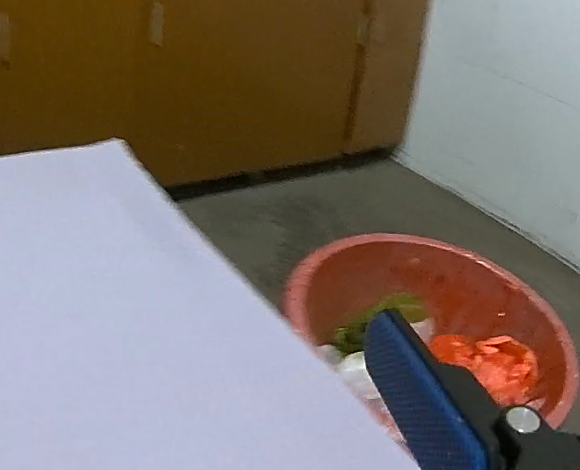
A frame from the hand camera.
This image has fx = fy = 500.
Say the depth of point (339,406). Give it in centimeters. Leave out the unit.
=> 31.4
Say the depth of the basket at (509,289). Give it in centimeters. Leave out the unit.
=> 49.1
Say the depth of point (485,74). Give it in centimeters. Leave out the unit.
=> 163.5
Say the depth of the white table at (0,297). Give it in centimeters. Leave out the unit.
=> 32.9
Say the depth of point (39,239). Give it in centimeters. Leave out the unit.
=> 39.9
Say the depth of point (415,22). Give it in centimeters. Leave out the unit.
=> 170.4
